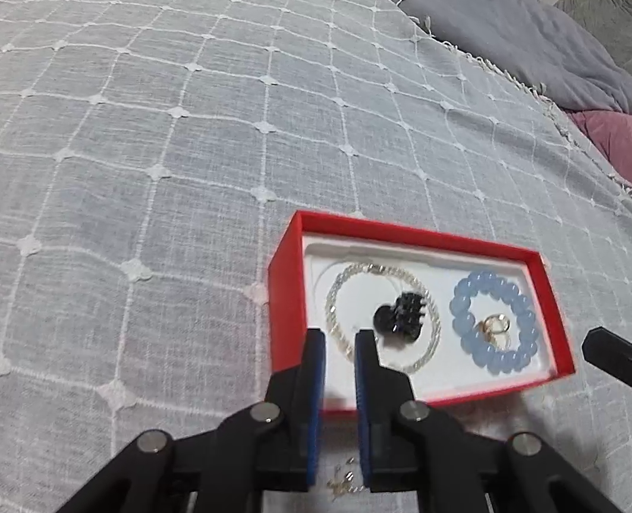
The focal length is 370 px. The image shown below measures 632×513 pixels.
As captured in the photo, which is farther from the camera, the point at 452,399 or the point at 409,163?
the point at 409,163

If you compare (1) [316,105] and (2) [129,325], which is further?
(1) [316,105]

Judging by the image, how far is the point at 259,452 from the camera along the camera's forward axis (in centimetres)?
7.2

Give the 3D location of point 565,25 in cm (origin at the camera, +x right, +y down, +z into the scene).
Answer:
(83.5, -78.8, 84.1)

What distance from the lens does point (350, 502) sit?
15.8cm

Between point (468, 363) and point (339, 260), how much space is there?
9.4 cm

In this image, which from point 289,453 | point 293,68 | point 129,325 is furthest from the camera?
point 293,68

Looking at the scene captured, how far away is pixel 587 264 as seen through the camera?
358 mm

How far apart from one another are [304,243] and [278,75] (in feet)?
0.732

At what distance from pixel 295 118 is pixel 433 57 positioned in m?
0.341

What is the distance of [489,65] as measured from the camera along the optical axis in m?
0.606

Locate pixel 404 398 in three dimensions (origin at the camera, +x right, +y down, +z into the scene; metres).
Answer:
(0.022, 0.036, 0.085)

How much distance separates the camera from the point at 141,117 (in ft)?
0.789

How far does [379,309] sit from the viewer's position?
0.182m

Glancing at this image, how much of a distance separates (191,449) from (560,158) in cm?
55.7

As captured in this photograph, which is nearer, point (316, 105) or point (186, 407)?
point (186, 407)

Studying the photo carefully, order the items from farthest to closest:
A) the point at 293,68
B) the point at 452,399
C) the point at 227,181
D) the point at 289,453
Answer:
1. the point at 293,68
2. the point at 227,181
3. the point at 452,399
4. the point at 289,453

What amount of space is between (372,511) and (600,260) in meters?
0.431

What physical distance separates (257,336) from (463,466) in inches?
5.75

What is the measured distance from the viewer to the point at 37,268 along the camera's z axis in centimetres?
16.1

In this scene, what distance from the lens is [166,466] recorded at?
0.202ft

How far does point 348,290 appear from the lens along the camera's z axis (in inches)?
7.21

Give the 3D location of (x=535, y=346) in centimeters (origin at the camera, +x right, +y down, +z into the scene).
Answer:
(14.1, 5.9, 20.1)
